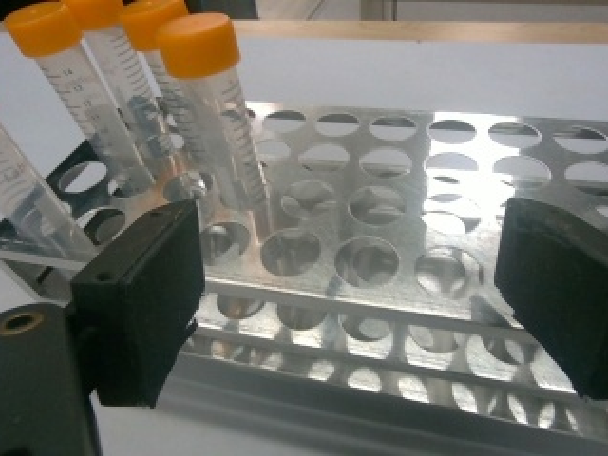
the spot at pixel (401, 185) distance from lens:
141 mm
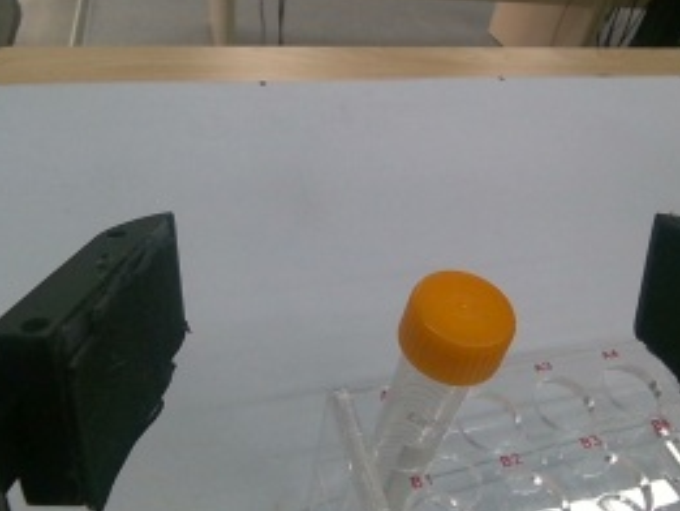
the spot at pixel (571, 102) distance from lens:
449 mm
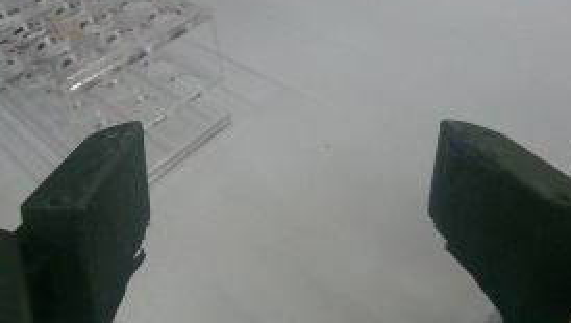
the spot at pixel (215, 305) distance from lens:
186 mm
